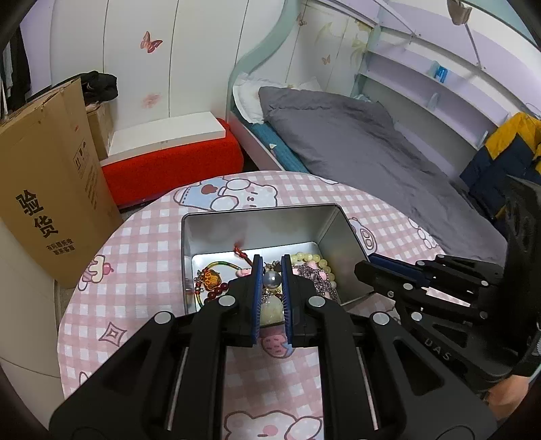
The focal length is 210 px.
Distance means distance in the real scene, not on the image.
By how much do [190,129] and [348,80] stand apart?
54.29 inches

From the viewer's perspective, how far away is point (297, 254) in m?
0.22

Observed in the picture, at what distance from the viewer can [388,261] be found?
143 mm

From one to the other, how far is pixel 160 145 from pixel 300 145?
67.2cm

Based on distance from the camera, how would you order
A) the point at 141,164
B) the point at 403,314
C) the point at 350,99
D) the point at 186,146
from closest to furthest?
the point at 403,314 < the point at 141,164 < the point at 186,146 < the point at 350,99

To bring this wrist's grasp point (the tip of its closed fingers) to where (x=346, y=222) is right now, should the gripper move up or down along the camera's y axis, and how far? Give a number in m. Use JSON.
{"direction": "up", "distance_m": 0.022}

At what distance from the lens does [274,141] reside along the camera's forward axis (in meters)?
0.95

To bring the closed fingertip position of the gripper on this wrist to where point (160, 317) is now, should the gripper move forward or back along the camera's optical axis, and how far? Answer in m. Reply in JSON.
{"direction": "back", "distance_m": 0.070}

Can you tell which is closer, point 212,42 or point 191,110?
point 212,42

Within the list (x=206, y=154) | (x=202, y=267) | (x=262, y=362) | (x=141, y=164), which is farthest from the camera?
(x=206, y=154)

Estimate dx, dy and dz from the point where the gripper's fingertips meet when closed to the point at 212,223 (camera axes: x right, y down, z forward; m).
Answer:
(-0.049, -0.022, 0.039)

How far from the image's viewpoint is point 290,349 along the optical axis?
15.4 cm

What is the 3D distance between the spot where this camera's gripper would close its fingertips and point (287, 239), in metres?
0.09

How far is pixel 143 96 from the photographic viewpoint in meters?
0.89

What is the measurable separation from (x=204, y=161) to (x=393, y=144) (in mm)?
1082

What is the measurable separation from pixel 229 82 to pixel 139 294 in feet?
4.23

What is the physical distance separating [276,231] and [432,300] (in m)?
0.15

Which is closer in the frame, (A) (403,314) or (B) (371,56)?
(A) (403,314)

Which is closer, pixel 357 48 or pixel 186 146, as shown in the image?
pixel 186 146

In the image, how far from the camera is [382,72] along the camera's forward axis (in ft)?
4.25

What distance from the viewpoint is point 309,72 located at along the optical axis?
1.30 m

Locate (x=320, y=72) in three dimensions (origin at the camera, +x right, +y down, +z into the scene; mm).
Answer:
(368, -1033, 1325)

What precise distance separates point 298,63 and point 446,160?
4.166ft

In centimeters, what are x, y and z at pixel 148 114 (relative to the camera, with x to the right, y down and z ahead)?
(-72.3, -55.4, 98.6)

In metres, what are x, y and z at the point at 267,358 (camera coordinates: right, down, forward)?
(-0.003, 0.129, 0.145)

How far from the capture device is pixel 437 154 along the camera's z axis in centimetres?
114.0

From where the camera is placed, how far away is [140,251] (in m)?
0.19
